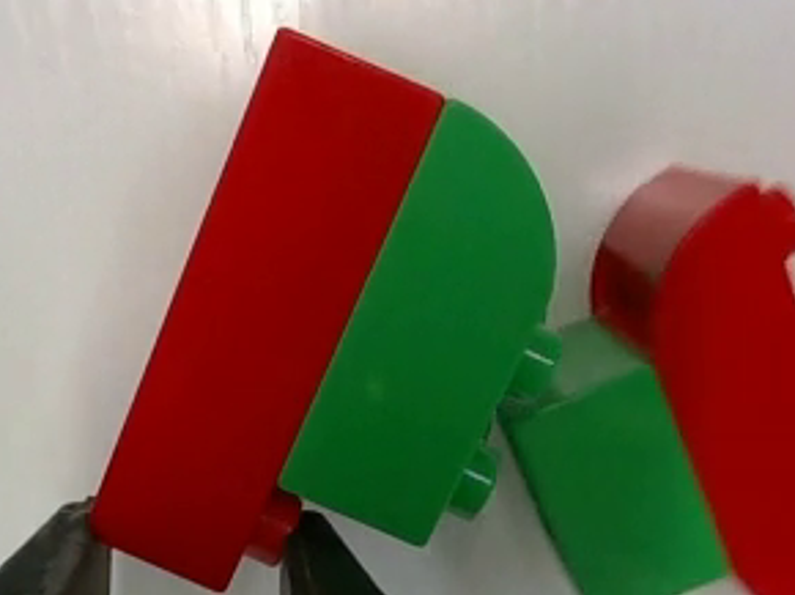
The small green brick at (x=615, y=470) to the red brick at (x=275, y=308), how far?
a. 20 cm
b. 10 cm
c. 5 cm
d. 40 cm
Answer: c.
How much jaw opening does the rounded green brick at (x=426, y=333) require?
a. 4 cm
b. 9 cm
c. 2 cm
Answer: c.
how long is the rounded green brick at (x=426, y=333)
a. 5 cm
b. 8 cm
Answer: a.
